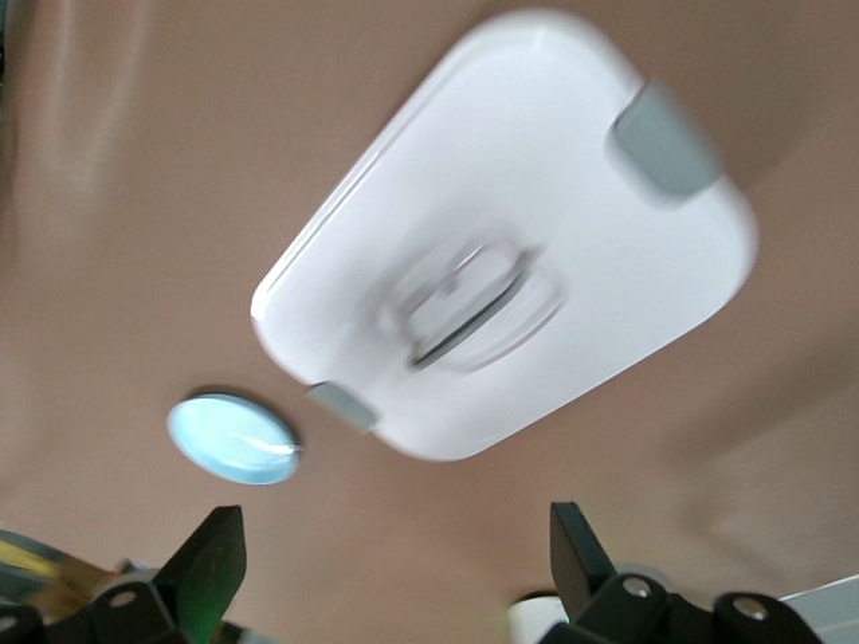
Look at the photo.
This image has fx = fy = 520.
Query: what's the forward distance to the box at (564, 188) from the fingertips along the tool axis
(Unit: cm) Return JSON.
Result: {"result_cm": 15.6}
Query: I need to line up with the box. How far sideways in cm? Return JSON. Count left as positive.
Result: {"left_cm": -9.0}
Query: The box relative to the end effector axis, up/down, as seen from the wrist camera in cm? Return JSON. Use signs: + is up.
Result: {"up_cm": 12.2}
